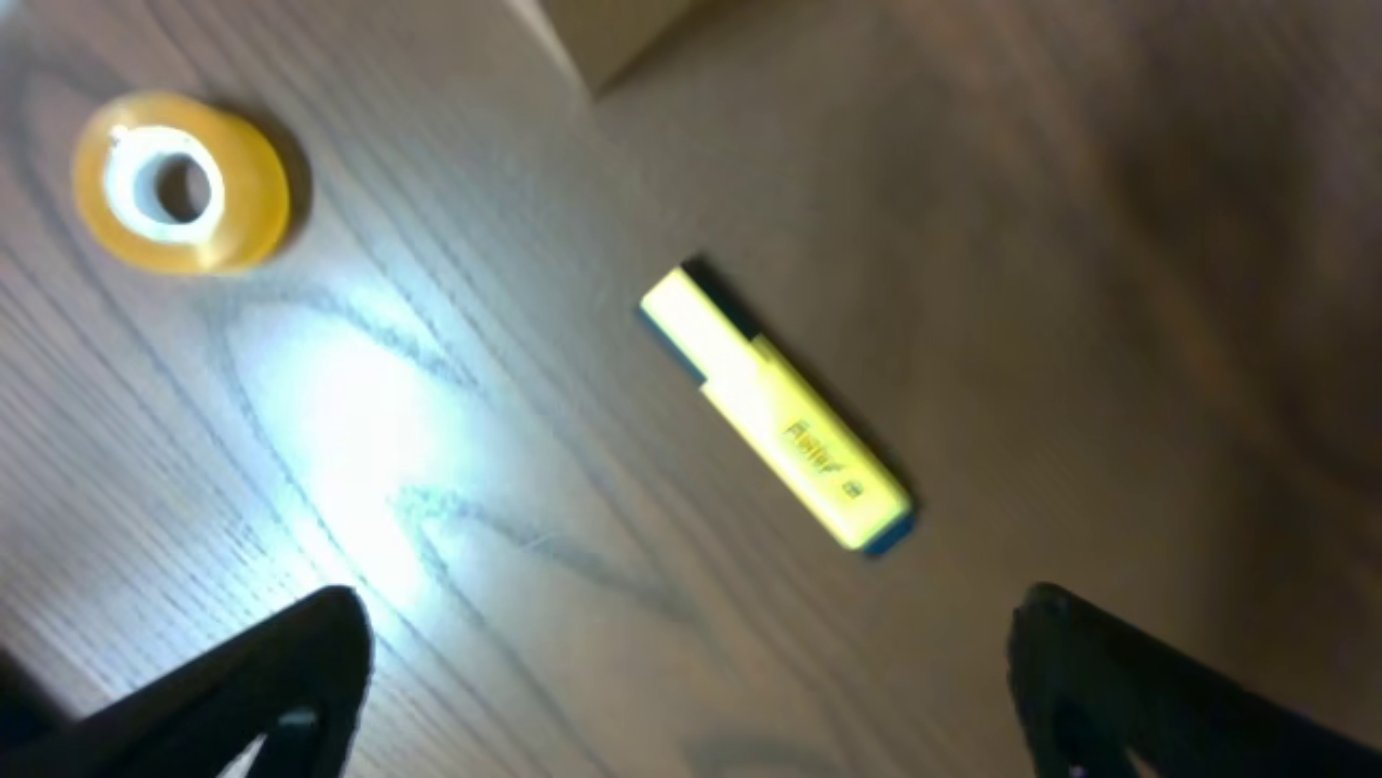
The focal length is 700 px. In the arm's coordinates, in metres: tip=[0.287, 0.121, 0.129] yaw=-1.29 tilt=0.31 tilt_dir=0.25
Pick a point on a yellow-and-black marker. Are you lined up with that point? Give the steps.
Yellow-and-black marker: at (765, 398)
Spot straight below the gripper: (682, 438)
Gap right in the image ≈ 0.025 m
Gap up in the image ≈ 0.016 m
Image right, in the arm's axes = (cos(yaw), sin(yaw)) = (cos(-1.29), sin(-1.29)) = (0.277, -0.961)
Image up, in the arm's axes = (-sin(yaw), cos(yaw)) = (0.961, 0.277)
Move = gap right · image right + gap up · image up = 0.025 · (0.277, -0.961) + 0.016 · (0.961, 0.277) = (0.022, -0.020) m
Target = tip + move = (0.287, 0.121) + (0.022, -0.020) = (0.309, 0.101) m
Length of the move = √(0.022² + (-0.020)²) = 0.030 m
Lined up (within 0.02 m)? 0.030 ≥ 0.02, so no
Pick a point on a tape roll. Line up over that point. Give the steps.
Tape roll: at (156, 130)
Spot straight below the gripper: (682, 438)
Gap right in the image ≈ -0.162 m
Gap up in the image ≈ 0.097 m
Image right, in the arm's axes = (cos(yaw), sin(yaw)) = (cos(-1.29), sin(-1.29)) = (0.277, -0.961)
Image up, in the arm's axes = (-sin(yaw), cos(yaw)) = (0.961, 0.277)
Move = gap right · image right + gap up · image up = -0.162 · (0.277, -0.961) + 0.097 · (0.961, 0.277) = (0.048, 0.183) m
Target = tip + move = (0.287, 0.121) + (0.048, 0.183) = (0.335, 0.304) m
Length of the move = √(0.048² + 0.183²) = 0.189 m
Lined up before the move (within 0.02 m)? 0.189 ≥ 0.02, so no
